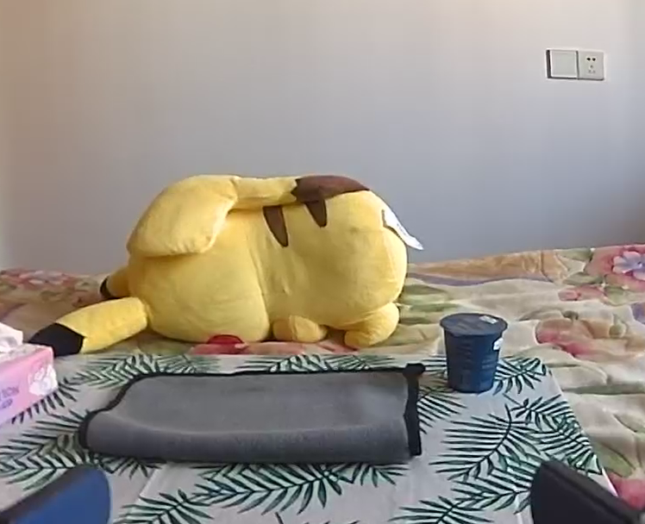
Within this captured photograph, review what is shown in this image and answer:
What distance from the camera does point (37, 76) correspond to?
1.848 meters

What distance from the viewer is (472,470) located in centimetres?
47.3

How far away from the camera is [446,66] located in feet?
5.580

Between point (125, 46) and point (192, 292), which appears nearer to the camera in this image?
point (192, 292)

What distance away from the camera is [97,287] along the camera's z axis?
109.4 cm

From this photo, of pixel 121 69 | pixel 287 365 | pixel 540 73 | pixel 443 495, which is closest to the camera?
pixel 443 495

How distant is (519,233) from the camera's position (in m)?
1.776

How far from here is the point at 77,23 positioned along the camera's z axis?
70.59 inches

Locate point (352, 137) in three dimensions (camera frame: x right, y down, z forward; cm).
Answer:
(8.3, -35.2, 178.1)

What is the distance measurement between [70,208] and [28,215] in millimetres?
169

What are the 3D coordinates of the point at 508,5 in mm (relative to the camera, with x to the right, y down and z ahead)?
(513, -725, 1635)

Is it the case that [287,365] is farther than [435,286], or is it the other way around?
[435,286]

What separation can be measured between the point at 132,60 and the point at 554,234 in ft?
4.415

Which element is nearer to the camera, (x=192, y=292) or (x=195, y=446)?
(x=195, y=446)

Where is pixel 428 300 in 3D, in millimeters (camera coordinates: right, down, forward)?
(159, 57, 953)

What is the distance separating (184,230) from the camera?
0.799 meters

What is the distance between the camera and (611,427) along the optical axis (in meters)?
0.561

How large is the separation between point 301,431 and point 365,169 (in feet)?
4.454

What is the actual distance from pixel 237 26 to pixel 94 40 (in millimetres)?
458

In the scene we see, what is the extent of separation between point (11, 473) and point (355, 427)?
11.47 inches

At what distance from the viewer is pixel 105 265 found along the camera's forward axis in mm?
1974

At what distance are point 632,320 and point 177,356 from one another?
620 mm

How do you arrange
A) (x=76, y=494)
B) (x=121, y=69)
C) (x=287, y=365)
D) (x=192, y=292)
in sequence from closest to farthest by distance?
(x=76, y=494), (x=287, y=365), (x=192, y=292), (x=121, y=69)
